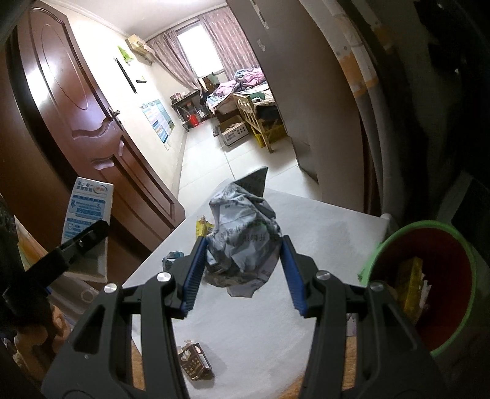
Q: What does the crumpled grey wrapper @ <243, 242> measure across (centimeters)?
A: 4.3
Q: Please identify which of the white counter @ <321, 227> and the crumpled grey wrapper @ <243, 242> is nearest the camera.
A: crumpled grey wrapper
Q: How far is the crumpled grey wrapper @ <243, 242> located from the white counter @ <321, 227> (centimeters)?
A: 31.4
